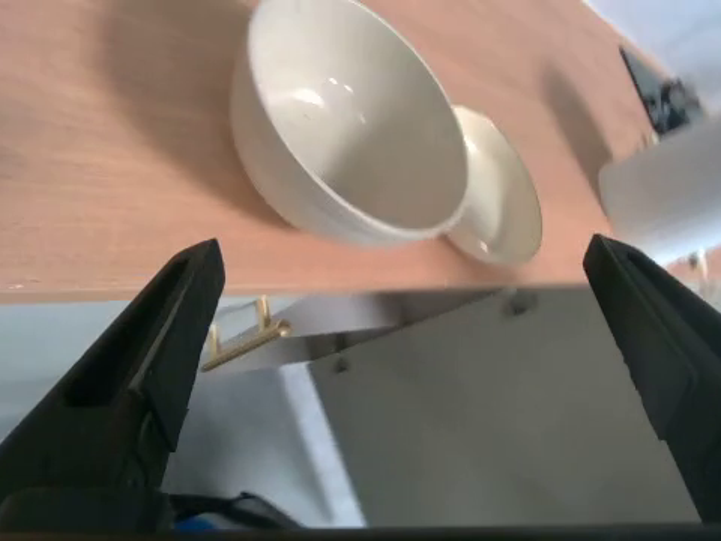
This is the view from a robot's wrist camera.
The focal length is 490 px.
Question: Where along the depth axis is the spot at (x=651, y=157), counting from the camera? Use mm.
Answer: 581 mm

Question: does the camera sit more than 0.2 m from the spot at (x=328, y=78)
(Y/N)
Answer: Y

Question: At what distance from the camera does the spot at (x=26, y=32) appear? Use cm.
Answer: 21.7 cm

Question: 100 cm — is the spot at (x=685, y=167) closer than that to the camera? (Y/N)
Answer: Y

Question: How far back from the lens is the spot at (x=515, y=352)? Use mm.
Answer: 706 mm

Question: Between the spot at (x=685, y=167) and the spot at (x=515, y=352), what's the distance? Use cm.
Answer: 32.1 cm

